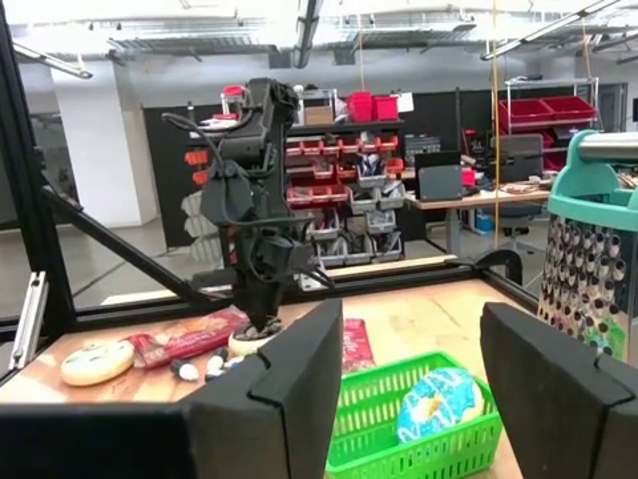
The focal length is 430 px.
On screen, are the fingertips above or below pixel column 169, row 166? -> Below.
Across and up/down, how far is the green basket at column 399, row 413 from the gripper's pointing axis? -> 0.6 inches right; 8.3 inches down.
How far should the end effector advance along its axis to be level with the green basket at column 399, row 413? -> About 7.8 inches.
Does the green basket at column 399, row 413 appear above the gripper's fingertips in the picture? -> No.
